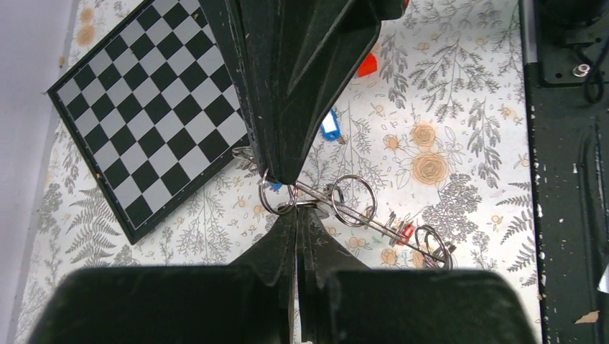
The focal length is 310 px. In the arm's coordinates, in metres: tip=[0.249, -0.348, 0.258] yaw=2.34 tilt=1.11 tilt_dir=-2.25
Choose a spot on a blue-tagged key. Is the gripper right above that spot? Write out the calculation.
Blue-tagged key: at (330, 132)
Spot straight below the gripper: (349, 232)
Gap right in the picture ≈ -0.020 m
Gap up in the picture ≈ 0.128 m
Picture right, in the arm's axes = (cos(yaw), sin(yaw)) = (cos(2.34), sin(2.34)) = (-0.696, 0.718)
Picture up, in the arm's axes = (-sin(yaw), cos(yaw)) = (-0.718, -0.696)
Move = gap right · picture right + gap up · picture up = -0.020 · (-0.696, 0.718) + 0.128 · (-0.718, -0.696) = (-0.078, -0.103) m
Goal = tip + move = (0.249, -0.348) + (-0.078, -0.103) = (0.171, -0.451) m
Distance to move = √((-0.078)² + (-0.103)²) = 0.129 m
Lined up (within 0.02 m)? 0.129 ≥ 0.02, so no
